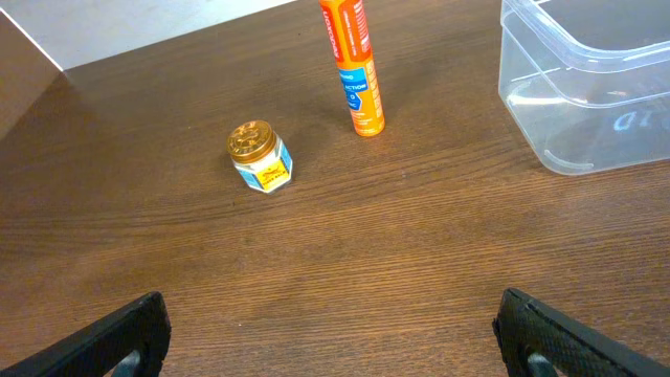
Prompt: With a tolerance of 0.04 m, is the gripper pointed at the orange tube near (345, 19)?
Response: no

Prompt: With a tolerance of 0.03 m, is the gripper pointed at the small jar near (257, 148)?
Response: no

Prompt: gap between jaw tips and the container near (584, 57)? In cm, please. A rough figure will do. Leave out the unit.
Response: 17

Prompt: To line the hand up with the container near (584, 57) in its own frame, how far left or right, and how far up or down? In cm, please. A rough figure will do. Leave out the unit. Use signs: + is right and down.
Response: 12, -6

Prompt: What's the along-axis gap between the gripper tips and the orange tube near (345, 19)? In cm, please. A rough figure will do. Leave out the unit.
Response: 18

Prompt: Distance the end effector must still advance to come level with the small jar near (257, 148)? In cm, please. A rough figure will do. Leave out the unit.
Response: 18

